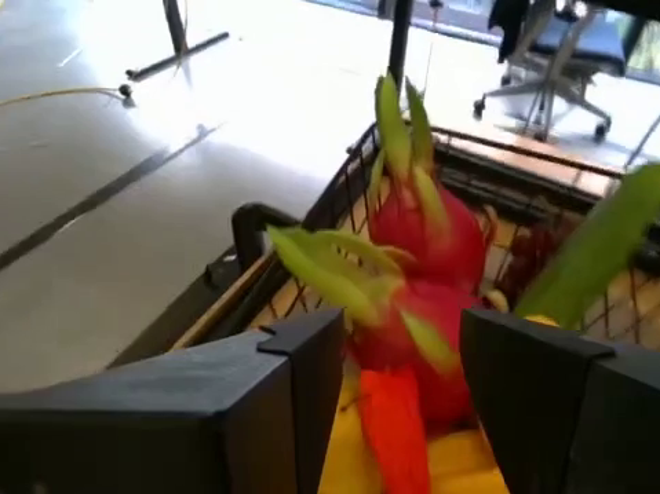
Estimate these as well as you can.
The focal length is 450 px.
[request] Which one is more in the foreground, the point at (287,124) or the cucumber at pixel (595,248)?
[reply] Between the point at (287,124) and the cucumber at pixel (595,248), the one that comes first in depth is the cucumber at pixel (595,248).
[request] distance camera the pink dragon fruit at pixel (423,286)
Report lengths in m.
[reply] In camera coordinates, the pink dragon fruit at pixel (423,286) has a depth of 0.277 meters.
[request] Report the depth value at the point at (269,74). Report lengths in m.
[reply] Looking through the camera, the point at (269,74) is about 2.734 meters away.
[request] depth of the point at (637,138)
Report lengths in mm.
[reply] The distance from the camera to the point at (637,138) is 2094 millimeters.
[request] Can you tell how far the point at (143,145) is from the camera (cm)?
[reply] The distance from the camera to the point at (143,145) is 211.2 centimeters.
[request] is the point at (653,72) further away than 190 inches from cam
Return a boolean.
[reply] false
